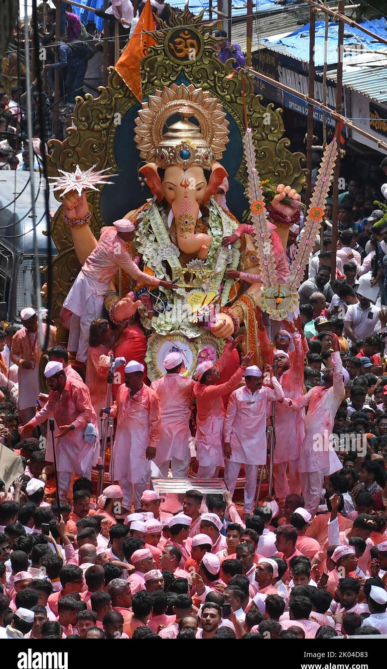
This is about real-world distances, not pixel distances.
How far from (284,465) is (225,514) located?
4.26 feet

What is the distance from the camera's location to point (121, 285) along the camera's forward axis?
47.3 feet

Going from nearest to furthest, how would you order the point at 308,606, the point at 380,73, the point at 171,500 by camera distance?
1. the point at 308,606
2. the point at 171,500
3. the point at 380,73

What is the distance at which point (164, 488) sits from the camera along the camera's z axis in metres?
13.0

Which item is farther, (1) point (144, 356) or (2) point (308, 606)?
(1) point (144, 356)

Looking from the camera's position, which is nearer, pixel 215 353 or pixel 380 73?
pixel 215 353

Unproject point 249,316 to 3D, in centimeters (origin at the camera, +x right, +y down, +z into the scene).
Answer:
(53, -17, 1429)

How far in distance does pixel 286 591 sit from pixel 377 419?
11.9ft

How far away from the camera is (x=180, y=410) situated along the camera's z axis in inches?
532

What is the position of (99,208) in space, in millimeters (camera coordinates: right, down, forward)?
(-909, -1215, 14681)

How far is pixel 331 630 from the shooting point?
8912 millimetres

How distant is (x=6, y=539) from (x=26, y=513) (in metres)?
0.65

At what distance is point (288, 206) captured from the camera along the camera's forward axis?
14588mm

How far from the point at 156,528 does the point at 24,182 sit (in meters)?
7.41

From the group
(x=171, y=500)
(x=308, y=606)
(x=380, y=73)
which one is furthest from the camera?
(x=380, y=73)

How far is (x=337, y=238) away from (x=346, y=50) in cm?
327

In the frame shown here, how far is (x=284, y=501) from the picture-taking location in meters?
13.6

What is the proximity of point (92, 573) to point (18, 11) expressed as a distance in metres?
4.39

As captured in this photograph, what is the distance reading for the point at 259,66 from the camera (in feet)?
68.6

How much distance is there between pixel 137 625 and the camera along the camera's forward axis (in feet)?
30.7

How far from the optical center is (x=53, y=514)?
11466mm

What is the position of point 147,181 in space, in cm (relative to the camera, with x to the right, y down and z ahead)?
(-43, -145, 1442)
